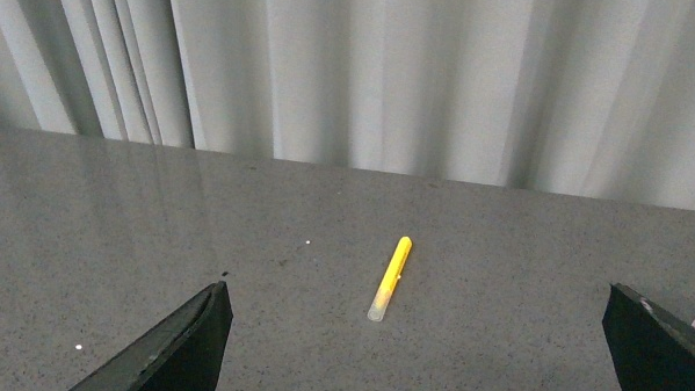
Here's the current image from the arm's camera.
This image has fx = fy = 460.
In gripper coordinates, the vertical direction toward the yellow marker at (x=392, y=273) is down.
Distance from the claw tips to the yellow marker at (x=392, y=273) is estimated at 40.4 centimetres.
